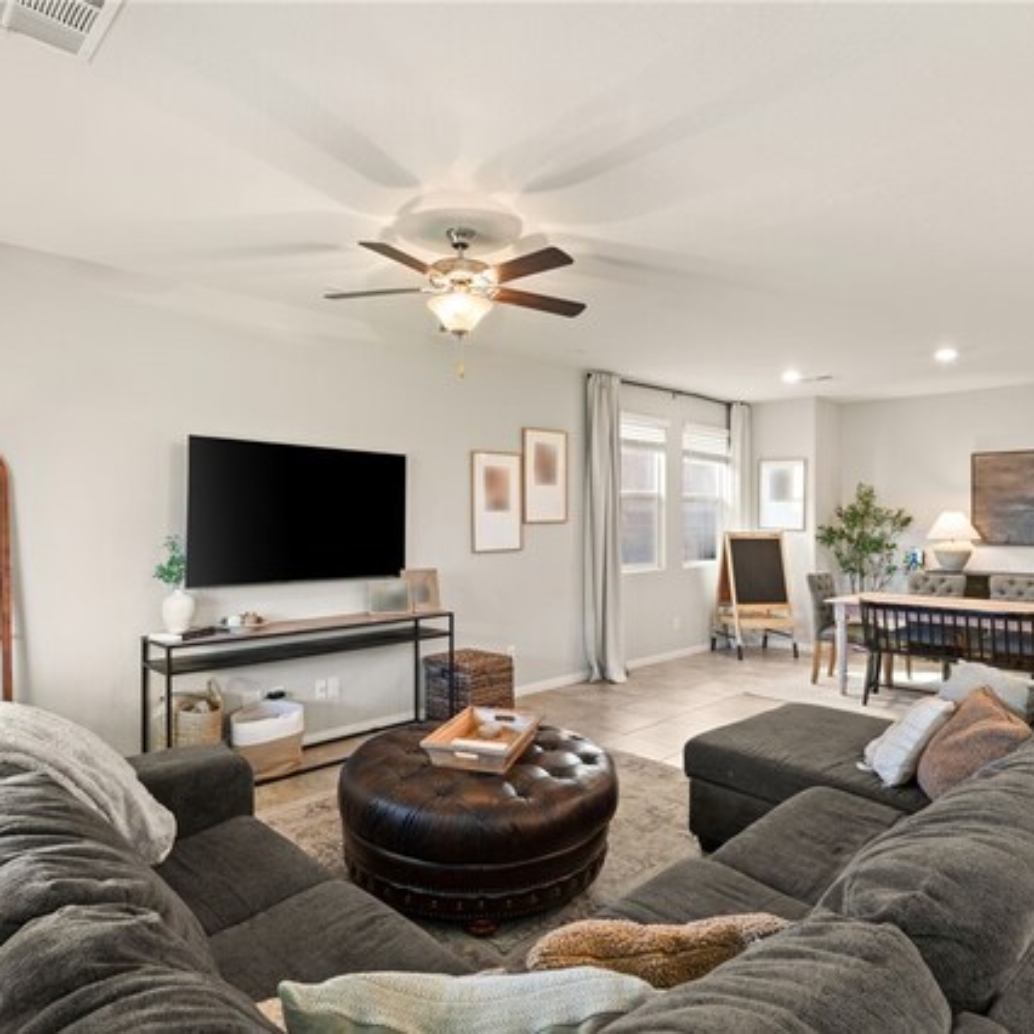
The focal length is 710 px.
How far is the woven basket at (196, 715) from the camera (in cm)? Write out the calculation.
Endpoints: (208, 682), (207, 745)
Real size ≈ 31.8 cm
Size in pixels = √((208 - 207)² + (745 - 682)²) = 63 px
Depth = focal length · real size / size in pixels = 710 · 31.8 / 63 = 358.4 cm
